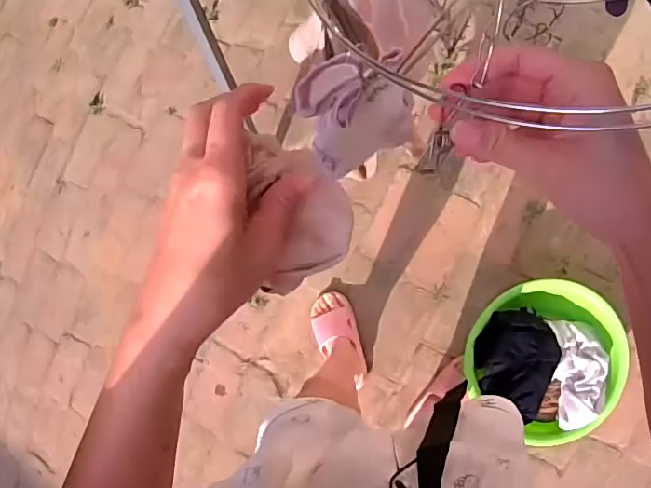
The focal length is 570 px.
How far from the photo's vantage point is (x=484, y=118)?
25.3 centimetres

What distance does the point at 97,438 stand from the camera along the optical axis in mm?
284

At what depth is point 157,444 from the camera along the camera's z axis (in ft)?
0.958

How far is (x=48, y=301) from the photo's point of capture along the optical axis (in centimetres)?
165.3

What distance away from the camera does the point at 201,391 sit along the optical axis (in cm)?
142.9

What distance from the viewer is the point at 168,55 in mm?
1552

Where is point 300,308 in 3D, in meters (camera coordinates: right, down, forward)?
(-0.064, 0.158, 1.413)

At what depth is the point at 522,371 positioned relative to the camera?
1.163m

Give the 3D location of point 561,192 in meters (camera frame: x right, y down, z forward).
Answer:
(0.109, -0.024, 0.248)

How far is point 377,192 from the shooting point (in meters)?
1.336

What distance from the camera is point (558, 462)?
47.31 inches
